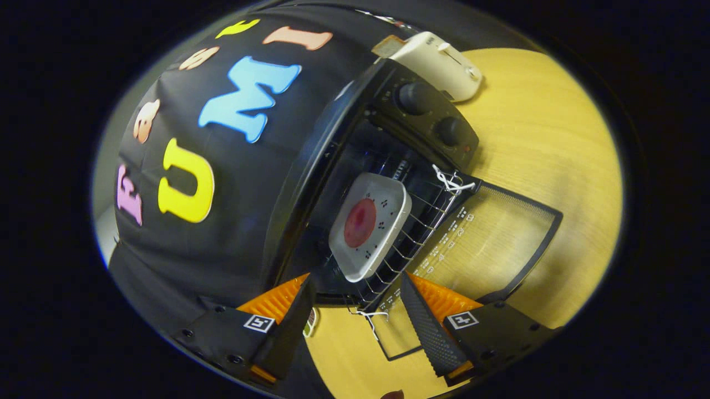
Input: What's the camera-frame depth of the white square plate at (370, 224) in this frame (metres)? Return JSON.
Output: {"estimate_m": 0.217}
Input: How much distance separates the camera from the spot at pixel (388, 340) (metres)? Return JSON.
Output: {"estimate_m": 0.208}
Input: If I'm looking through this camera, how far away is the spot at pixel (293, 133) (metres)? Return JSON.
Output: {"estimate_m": 0.526}
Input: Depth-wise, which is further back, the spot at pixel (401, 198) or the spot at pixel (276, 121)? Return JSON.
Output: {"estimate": "spot at pixel (276, 121)"}
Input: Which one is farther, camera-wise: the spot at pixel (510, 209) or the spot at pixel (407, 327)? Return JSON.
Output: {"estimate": "spot at pixel (407, 327)"}
